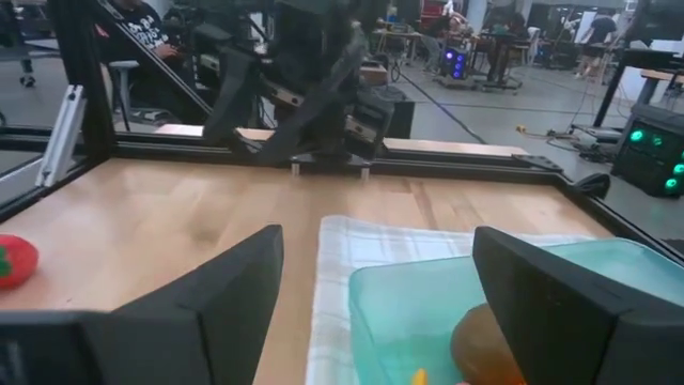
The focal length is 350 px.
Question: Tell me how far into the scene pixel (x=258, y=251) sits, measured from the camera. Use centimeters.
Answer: It's 8.6 centimeters away.

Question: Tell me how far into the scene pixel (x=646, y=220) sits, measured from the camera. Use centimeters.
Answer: It's 216.6 centimeters away.

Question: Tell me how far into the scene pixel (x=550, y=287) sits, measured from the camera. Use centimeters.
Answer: It's 7.2 centimeters away.

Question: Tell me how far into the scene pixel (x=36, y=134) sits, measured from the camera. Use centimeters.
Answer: It's 55.8 centimeters away.

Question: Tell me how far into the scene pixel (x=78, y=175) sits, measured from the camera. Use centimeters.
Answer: It's 47.5 centimeters away.

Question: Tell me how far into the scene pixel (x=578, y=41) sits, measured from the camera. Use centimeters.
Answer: It's 439.9 centimeters away.

